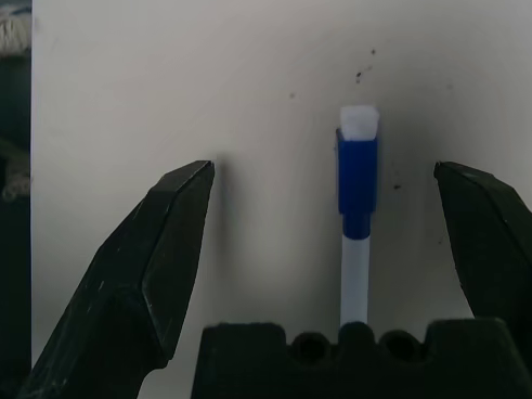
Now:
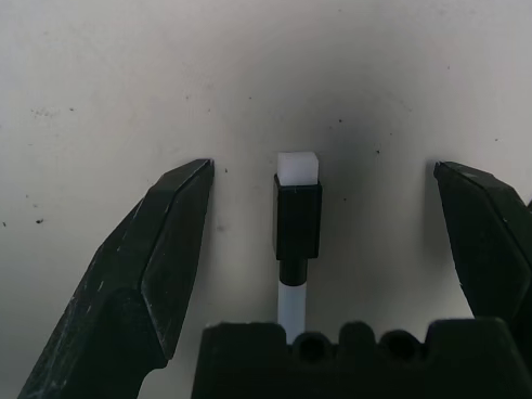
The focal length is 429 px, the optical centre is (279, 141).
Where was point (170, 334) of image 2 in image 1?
on the gripper
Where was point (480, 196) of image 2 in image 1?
on the gripper
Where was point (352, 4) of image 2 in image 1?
out of view
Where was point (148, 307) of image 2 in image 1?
on the gripper
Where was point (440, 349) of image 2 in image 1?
on the gripper
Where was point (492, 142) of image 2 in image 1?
out of view
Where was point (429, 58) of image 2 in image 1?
out of view
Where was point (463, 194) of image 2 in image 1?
on the gripper
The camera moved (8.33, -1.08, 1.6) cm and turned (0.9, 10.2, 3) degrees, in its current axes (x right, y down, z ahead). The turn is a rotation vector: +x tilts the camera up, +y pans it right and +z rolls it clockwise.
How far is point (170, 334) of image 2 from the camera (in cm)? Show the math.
Same point in image 1: it moves with the camera, so can't triangulate
Estimated depth ≈ 8.6 cm
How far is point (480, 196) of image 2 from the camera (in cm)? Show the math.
Same point in image 1: it moves with the camera, so can't triangulate
Estimated depth ≈ 9.8 cm
